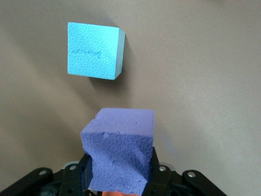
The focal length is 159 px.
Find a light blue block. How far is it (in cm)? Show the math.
Position in the image: (94, 50)
Edge pixels: (91, 77), (97, 25)
Apparent span = sqrt((97 - 91)^2 + (77 - 25)^2) = 52 px
Real span: about 5.9 cm
Depth = focal length * real span / apparent span = 159 * 5.9 / 52 = 18.0 cm
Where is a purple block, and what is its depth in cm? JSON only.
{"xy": [120, 150], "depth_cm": 12.6}
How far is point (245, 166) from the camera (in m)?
0.282
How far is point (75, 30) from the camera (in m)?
0.178
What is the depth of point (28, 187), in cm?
9.2
